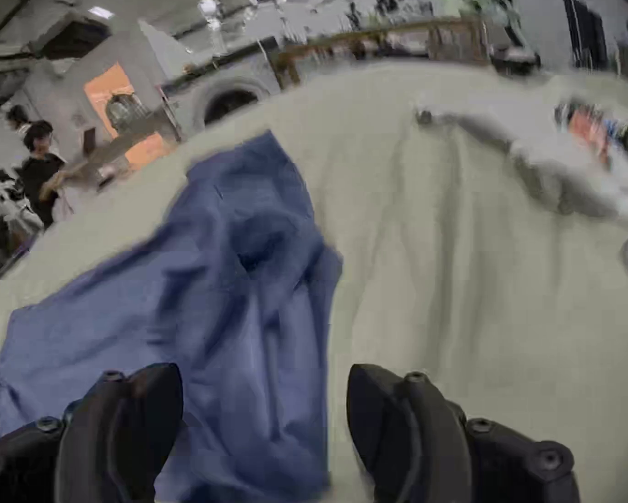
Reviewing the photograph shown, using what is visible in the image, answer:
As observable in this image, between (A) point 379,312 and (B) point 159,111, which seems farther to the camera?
(B) point 159,111

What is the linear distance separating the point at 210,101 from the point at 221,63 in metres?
0.219

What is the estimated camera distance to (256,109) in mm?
712

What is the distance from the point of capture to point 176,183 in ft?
1.421

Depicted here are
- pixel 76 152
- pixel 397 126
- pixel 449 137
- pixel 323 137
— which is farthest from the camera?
pixel 76 152

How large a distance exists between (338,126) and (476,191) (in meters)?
0.249

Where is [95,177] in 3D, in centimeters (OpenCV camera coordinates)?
(-145.4, -51.6, 128.1)

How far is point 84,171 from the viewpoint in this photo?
116.4cm

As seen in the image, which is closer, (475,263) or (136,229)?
(475,263)

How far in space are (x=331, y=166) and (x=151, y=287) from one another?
0.227 metres

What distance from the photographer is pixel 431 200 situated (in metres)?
0.197

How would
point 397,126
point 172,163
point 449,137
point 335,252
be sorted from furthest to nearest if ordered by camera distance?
point 172,163 > point 397,126 > point 449,137 > point 335,252

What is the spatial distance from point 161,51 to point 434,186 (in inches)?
284.81

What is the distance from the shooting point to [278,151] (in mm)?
289

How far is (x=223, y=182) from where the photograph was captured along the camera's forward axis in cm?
25.5

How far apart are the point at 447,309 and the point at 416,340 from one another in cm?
2.6

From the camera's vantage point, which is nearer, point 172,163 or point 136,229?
point 136,229

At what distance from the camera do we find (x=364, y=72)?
0.688m

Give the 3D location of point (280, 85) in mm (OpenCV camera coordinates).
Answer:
(-150, -904, 1235)

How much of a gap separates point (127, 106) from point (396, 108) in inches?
64.82

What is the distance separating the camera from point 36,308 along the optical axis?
0.831 ft

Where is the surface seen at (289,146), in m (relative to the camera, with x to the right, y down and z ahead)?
(-0.033, -0.157, 0.368)

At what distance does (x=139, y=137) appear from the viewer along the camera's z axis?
47.91 inches
